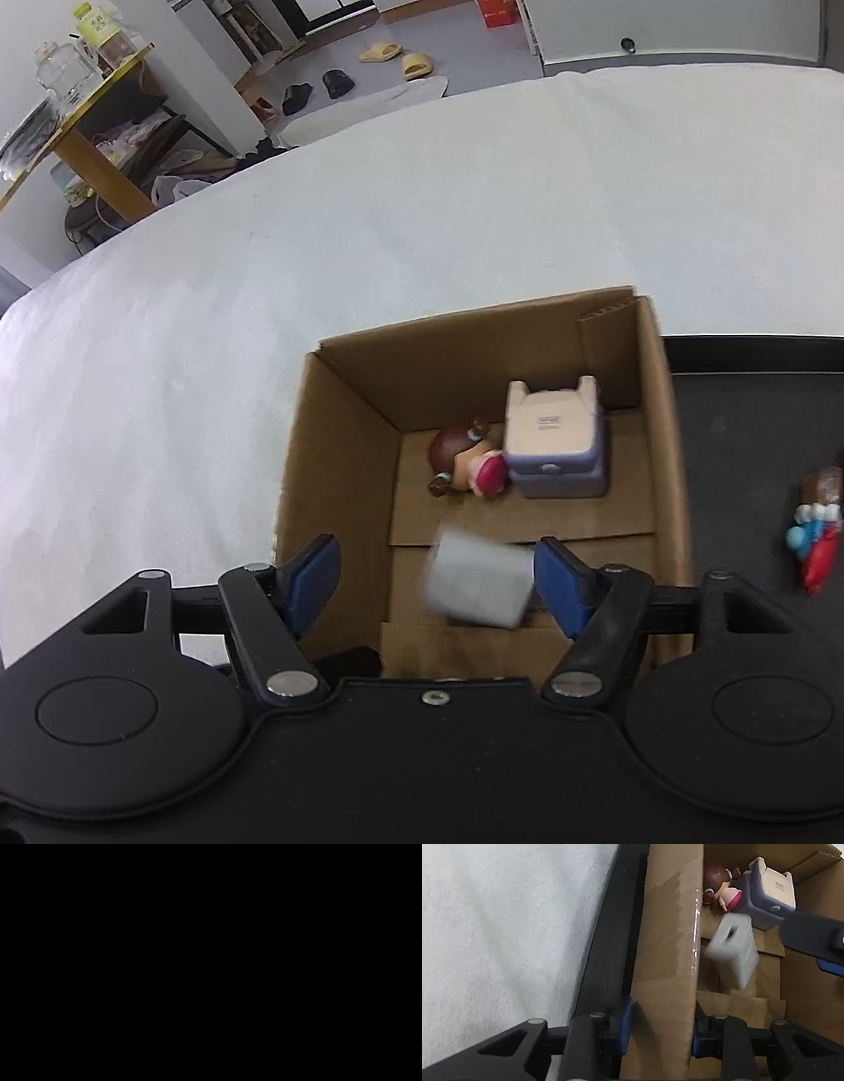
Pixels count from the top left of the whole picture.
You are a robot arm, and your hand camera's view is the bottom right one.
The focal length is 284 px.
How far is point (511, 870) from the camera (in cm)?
18.5
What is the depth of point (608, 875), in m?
0.215
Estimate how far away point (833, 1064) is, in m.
0.063
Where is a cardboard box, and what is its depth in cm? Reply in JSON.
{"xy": [671, 926], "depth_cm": 13.4}
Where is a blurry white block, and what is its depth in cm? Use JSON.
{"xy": [734, 955], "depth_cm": 18.2}
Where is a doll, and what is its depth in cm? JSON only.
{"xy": [718, 890], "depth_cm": 21.5}
